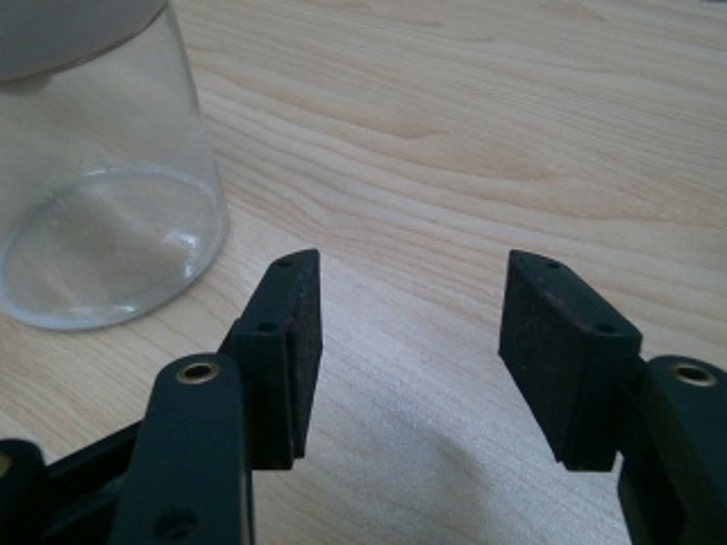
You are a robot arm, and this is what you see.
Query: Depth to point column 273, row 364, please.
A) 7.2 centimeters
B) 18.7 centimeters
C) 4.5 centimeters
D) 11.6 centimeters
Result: A
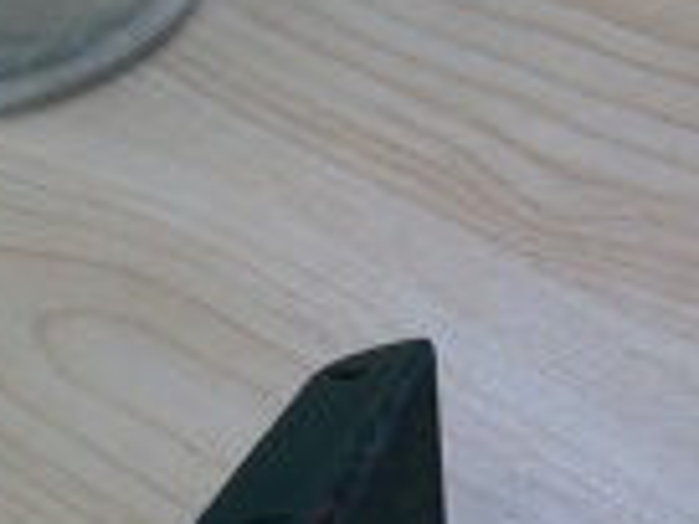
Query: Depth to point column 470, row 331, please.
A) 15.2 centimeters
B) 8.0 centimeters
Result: A
